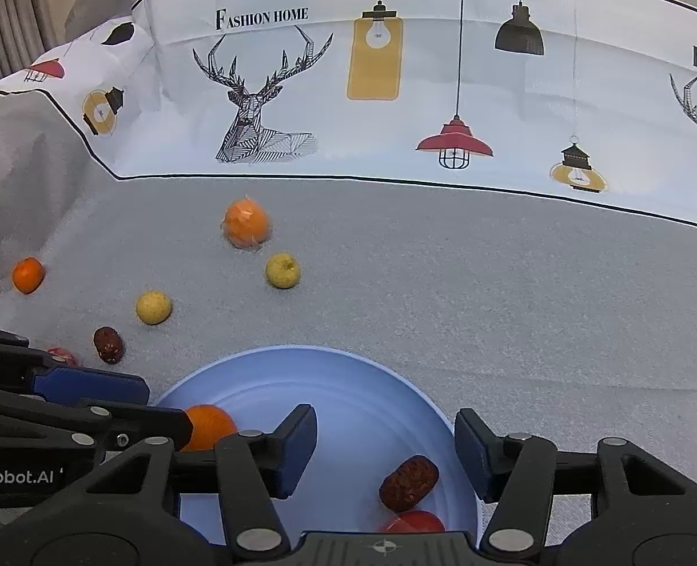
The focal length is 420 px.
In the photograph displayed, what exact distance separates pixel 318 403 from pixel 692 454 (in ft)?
0.751

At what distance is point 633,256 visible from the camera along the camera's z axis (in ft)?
0.998

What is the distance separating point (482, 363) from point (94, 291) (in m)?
0.310

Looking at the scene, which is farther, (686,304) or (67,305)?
(67,305)

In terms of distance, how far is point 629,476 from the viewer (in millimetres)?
70

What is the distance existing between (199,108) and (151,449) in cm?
50.7

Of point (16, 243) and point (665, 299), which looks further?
point (16, 243)

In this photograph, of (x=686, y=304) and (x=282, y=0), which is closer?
(x=686, y=304)

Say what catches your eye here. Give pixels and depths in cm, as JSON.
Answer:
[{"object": "loose date", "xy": [408, 482], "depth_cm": 18.4}, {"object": "blue plate", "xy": [332, 383], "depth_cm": 23.8}]

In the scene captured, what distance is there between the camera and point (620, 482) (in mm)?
63

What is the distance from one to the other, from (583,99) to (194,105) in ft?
1.496

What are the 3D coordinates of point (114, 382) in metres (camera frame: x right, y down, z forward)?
(-0.110, 0.044, 0.179)

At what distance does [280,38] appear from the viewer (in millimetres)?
453

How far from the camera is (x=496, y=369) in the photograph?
24.7 cm

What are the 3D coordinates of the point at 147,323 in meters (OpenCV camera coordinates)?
(-0.147, 0.027, 0.293)

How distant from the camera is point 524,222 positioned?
1.115 ft

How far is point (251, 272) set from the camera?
0.327m

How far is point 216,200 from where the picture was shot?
401 millimetres
